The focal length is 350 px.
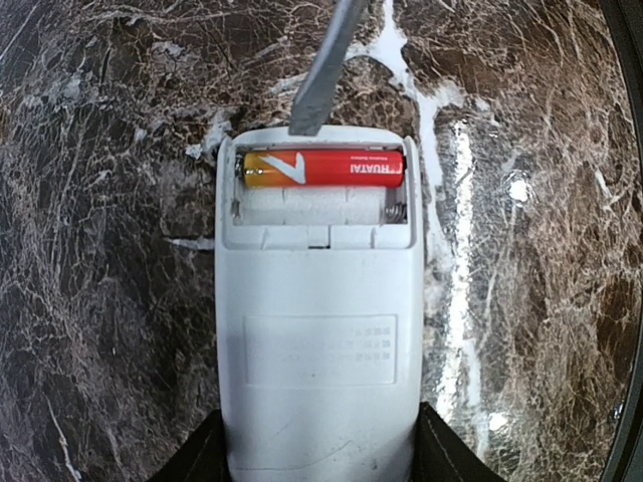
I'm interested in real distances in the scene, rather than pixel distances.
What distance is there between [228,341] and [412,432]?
54 mm

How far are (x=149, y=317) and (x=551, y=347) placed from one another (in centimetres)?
13.8

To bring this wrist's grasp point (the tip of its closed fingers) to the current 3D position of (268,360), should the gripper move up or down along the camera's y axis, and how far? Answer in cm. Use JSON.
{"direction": "up", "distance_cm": 2.5}

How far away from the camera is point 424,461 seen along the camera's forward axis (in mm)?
77

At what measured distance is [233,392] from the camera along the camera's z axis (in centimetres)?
8.1

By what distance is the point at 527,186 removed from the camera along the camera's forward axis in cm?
9.9

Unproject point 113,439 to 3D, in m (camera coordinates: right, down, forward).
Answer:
(-0.079, 0.078, 0.104)

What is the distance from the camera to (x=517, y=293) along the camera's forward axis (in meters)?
0.10

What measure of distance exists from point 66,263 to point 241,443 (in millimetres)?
94

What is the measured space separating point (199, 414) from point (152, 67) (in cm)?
12.9

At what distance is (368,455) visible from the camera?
3.09 inches

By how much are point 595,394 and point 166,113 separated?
0.629 feet

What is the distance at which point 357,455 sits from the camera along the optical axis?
78 millimetres

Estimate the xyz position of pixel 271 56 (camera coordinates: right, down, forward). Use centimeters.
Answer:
(-1.4, -6.5, 10.9)

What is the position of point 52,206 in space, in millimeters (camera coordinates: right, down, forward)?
(-106, -15, 112)

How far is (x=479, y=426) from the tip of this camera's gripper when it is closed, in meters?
0.05

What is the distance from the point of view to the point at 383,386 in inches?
3.15

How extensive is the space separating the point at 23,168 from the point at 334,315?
5.89 inches

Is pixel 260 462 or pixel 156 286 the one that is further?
pixel 156 286

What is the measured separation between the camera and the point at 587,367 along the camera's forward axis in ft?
0.30

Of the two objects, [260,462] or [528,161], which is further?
[528,161]

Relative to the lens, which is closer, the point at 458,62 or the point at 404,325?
the point at 404,325

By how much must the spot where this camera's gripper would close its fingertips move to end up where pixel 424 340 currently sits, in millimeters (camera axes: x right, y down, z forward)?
(32, -24, 6)

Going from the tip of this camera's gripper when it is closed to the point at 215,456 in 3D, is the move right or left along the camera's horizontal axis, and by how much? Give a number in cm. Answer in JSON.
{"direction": "left", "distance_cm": 2.8}

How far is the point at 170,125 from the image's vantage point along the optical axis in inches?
4.32
